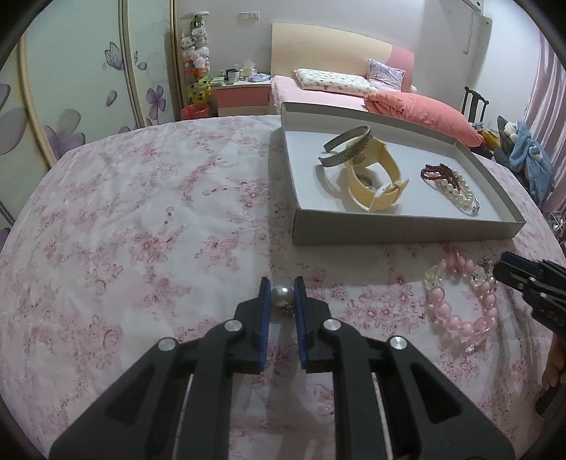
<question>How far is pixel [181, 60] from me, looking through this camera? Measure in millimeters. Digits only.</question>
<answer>1296</answer>
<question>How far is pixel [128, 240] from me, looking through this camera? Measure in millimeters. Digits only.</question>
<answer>142</answer>
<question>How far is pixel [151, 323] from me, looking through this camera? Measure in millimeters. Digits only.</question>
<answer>106</answer>
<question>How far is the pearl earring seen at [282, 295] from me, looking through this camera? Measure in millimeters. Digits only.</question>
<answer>115</answer>
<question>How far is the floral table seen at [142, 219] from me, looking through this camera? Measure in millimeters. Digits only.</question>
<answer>156</answer>
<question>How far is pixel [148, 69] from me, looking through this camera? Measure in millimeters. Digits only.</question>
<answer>962</answer>
